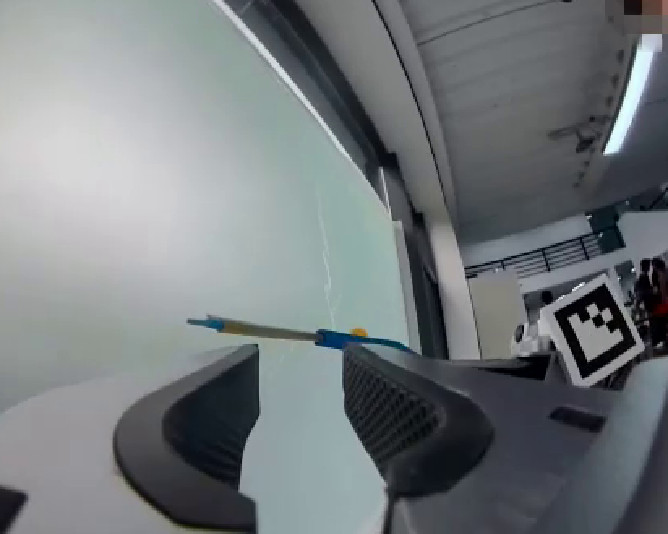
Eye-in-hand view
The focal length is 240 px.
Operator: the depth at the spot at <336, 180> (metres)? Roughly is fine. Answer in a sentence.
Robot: Along the camera's viewing axis, the spot at <336, 180> is 0.8 meters out.
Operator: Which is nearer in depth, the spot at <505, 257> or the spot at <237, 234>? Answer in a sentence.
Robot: Of the spot at <505, 257> and the spot at <237, 234>, the one in front from the camera's view is the spot at <237, 234>.
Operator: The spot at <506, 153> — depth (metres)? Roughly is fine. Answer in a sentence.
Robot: The spot at <506, 153> is at a depth of 2.0 meters.
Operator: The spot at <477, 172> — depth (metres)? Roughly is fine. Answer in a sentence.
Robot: From where the picture was taken, the spot at <477, 172> is about 2.3 meters away.
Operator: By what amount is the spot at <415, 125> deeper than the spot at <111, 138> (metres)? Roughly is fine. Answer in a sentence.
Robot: Relative to the spot at <111, 138>, the spot at <415, 125> is further back by 1.2 meters.
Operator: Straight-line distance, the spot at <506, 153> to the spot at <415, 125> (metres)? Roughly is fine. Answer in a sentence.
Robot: In the real scene, the spot at <506, 153> and the spot at <415, 125> are separated by 1.3 meters, point to point.
